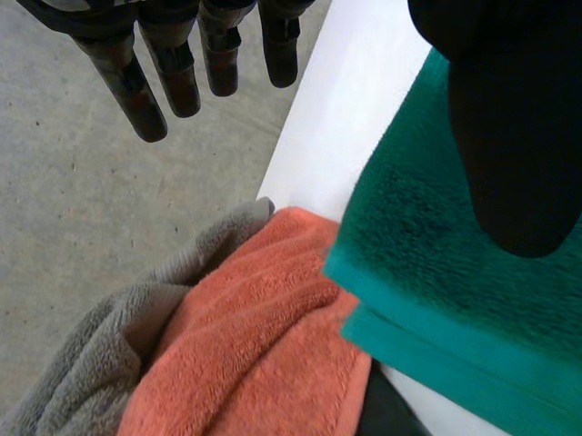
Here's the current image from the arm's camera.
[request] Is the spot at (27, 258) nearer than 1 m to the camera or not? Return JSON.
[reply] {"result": true}
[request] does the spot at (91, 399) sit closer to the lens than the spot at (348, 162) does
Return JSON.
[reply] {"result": true}
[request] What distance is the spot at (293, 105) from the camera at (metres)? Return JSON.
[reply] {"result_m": 0.582}
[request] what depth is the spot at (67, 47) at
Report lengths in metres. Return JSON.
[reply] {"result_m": 0.480}
